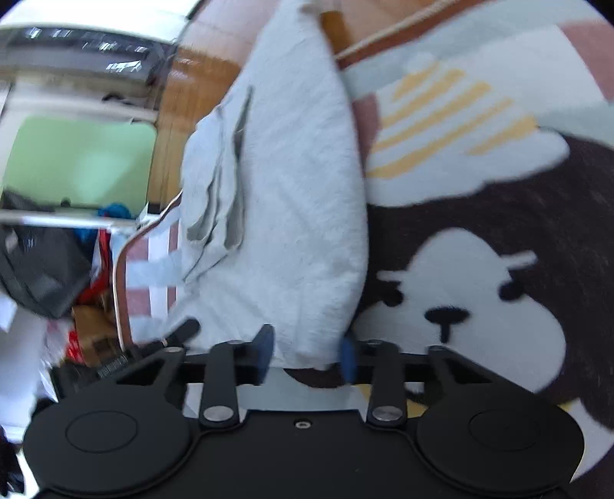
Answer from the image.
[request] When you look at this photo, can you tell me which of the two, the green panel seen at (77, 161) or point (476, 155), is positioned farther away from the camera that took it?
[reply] The green panel seen at (77, 161) lies farther out.
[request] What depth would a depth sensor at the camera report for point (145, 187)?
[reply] The camera is 838 mm from point (145, 187).
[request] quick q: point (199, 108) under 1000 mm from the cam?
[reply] Yep.
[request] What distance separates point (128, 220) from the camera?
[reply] It's about 682 mm away.
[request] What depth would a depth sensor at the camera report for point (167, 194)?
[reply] Approximately 594 mm.
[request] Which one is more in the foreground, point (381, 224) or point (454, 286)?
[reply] Closer: point (454, 286)
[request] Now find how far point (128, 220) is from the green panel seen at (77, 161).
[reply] roughly 345 mm
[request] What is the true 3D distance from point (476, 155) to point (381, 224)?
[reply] approx 67 mm
